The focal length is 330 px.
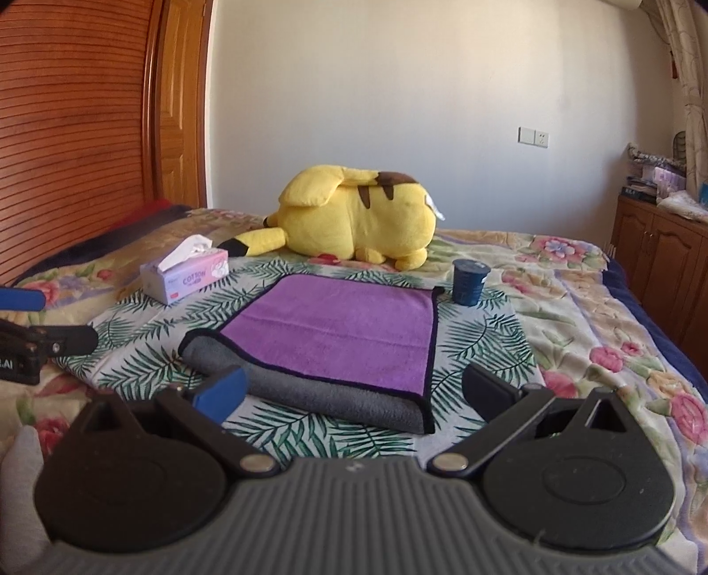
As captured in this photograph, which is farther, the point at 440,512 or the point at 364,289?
the point at 364,289

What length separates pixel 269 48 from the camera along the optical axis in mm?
1468

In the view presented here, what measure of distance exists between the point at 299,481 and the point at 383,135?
1.740m

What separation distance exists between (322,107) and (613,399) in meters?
1.837

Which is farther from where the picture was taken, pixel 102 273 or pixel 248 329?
pixel 102 273

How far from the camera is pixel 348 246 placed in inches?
29.40

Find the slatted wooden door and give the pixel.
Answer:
(70, 133)

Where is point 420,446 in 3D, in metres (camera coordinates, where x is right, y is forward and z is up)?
(0.058, 0.268, -0.140)

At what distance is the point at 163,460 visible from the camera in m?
0.051

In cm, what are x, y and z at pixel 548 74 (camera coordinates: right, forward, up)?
(99.1, 119.9, 111.8)

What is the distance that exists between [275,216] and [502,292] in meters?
0.659

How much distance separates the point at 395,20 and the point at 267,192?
4.112ft

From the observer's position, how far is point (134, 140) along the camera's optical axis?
0.777 meters

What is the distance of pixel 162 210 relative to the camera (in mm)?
913

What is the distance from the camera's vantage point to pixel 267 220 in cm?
94.8

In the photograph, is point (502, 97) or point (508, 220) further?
point (508, 220)

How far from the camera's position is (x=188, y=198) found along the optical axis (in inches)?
68.92

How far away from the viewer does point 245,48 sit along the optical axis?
4.882 feet
